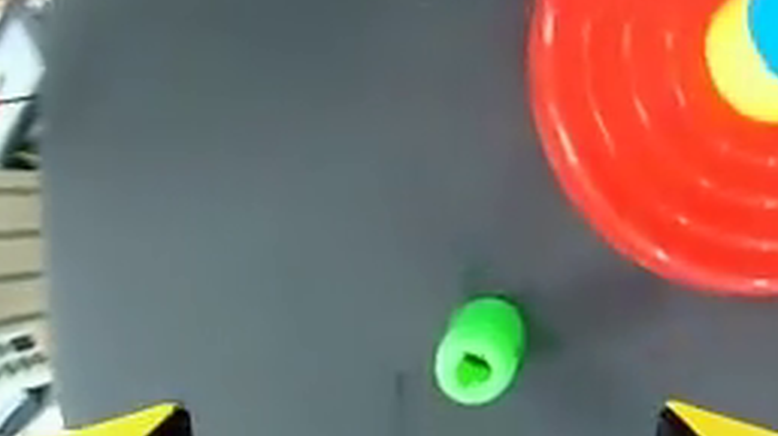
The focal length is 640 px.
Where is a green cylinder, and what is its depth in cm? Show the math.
Location: (476, 355)
Edges: (443, 338), (518, 363)
Span in the image = √((518 − 443)² + (363 − 338)²) = 79 px
True span ≈ 2.4 cm
Depth = focal length × true span ÷ span in the image = 640 × 2.4 ÷ 79 = 19.4 cm
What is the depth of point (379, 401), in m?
0.248
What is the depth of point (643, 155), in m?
0.209
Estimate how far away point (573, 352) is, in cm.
23.4
